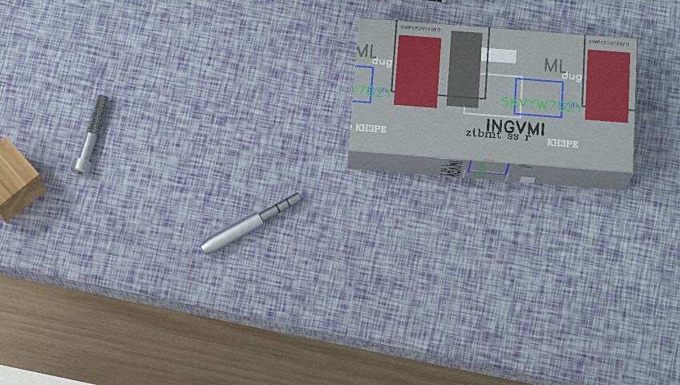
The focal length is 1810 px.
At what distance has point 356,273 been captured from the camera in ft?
3.764

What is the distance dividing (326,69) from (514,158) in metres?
0.144

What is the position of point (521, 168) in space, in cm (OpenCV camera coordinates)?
(11.5, -1.5, 114.1)

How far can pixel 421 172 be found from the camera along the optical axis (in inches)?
45.77

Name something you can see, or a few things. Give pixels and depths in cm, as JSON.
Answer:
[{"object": "bolt", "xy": [90, 137], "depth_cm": 116.2}]

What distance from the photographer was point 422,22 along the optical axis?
1.160 meters

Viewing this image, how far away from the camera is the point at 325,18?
120.0 cm

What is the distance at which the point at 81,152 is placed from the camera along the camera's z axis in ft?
3.805

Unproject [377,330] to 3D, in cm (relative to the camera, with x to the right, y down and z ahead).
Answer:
(2.3, 8.7, 113.6)

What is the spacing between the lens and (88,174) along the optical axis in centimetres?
116.0

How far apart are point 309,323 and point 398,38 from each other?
0.627 ft

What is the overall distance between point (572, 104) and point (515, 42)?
2.17 inches

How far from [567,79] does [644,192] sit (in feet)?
0.296

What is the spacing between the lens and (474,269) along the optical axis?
114.9 centimetres

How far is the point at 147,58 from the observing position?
46.85 inches
